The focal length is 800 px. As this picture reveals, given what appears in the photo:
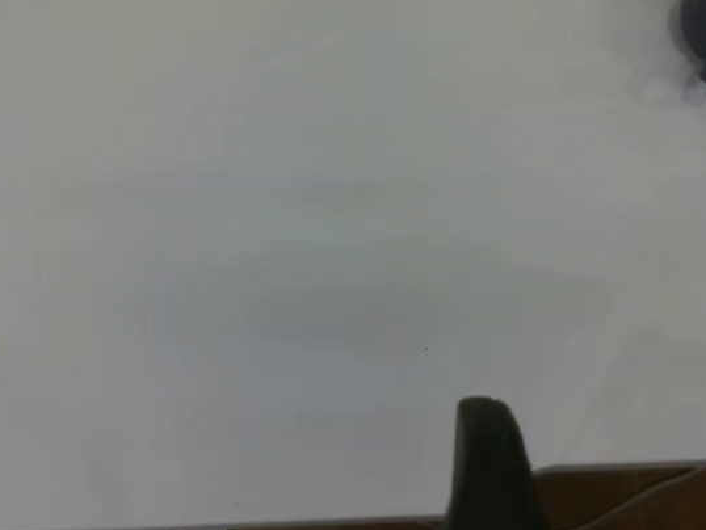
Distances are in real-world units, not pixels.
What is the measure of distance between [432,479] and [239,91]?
50.2 centimetres

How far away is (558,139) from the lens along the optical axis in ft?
1.80

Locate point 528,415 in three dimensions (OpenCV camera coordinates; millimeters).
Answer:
(102, 88, 470)

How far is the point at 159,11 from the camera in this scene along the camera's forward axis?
0.60 metres

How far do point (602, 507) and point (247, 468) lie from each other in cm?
82.9

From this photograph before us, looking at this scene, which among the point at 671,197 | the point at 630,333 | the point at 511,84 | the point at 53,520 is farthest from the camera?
the point at 511,84

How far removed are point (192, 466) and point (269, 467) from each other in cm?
4.4

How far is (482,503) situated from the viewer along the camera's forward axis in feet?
0.31

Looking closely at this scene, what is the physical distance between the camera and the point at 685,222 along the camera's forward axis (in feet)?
1.71

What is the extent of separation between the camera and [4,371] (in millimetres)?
488

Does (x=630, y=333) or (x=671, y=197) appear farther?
(x=671, y=197)

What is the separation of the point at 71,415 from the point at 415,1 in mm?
376

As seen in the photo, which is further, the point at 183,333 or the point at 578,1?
the point at 578,1

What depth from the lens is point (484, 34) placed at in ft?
1.93

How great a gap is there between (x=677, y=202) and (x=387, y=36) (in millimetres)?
233

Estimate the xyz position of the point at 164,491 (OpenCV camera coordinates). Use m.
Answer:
(-0.106, 0.128, 0.457)

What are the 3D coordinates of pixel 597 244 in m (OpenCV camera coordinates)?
(0.156, -0.013, 0.515)

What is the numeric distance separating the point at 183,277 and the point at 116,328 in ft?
0.17

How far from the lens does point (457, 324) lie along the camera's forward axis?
0.49 metres

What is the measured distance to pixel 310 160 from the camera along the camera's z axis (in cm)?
54.5

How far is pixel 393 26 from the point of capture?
0.59 metres

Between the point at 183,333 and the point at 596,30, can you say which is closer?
the point at 183,333

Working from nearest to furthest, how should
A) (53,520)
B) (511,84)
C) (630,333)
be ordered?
1. (53,520)
2. (630,333)
3. (511,84)
